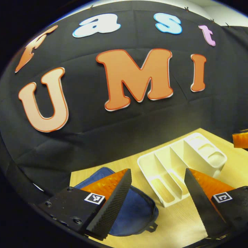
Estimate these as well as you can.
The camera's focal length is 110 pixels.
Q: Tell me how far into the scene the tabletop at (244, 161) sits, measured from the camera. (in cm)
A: I'd say 26 cm.
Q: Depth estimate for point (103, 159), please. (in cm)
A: About 63 cm.
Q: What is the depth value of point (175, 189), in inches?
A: 13 in.
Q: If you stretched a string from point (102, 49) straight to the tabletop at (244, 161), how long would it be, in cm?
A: approx 94 cm
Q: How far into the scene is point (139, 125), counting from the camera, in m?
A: The depth is 0.57 m.
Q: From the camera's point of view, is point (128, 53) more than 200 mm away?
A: Yes.
